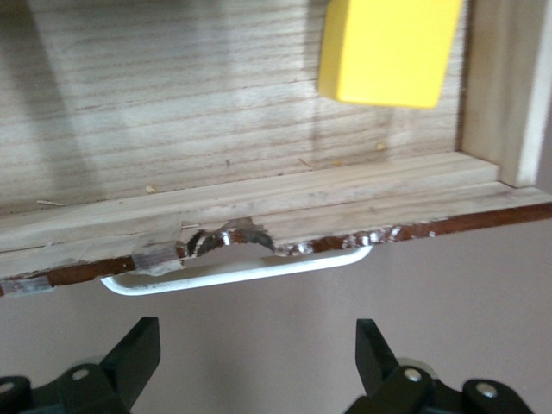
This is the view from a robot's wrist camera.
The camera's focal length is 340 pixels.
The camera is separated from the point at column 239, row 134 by 20.1 centimeters.
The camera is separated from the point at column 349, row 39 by 14.5 centimeters.
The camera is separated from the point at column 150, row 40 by 18.1 centimeters.
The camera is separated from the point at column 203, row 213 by 18.3 centimeters.
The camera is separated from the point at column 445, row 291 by 38.8 centimeters.
